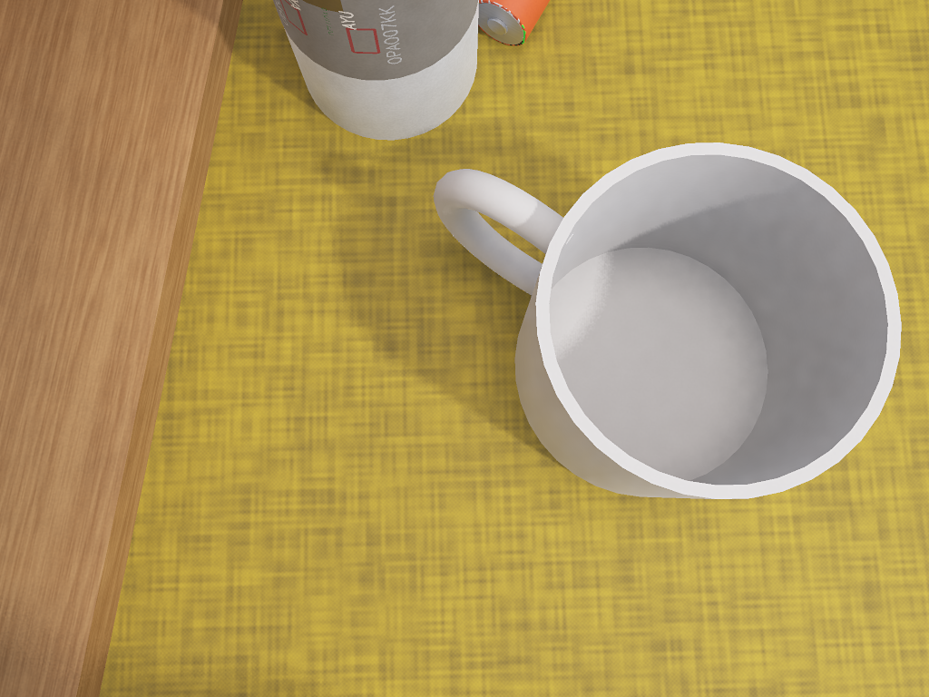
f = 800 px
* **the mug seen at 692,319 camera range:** 26 cm.
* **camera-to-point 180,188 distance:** 25 cm.
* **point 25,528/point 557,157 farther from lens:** Point 557,157.
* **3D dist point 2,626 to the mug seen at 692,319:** 22 cm.
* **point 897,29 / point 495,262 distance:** 17 cm.
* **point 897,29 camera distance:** 28 cm.
